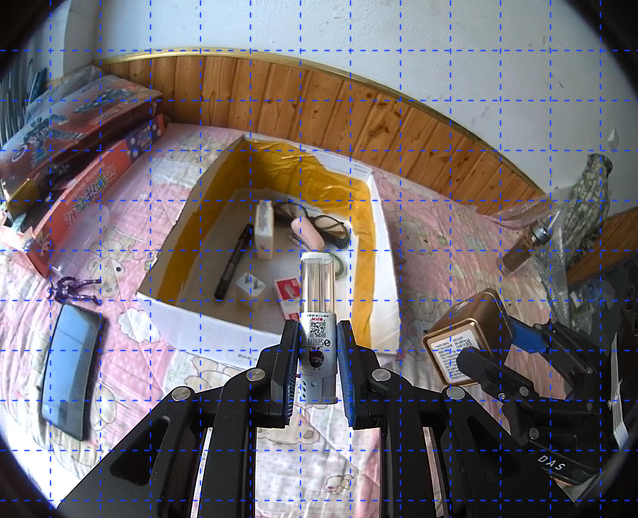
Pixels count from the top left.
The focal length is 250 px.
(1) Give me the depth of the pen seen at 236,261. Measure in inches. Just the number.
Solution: 12.9
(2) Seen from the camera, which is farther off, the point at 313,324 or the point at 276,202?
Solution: point at 276,202
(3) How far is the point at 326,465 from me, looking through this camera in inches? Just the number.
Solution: 8.1
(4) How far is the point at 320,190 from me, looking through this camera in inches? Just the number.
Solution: 16.4
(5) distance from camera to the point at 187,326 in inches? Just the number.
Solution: 7.0
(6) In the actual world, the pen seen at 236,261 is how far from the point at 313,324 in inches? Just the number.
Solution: 9.3
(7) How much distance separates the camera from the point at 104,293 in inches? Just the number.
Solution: 9.6
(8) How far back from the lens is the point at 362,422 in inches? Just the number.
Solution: 2.6
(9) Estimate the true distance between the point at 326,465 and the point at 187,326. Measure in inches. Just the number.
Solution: 8.4
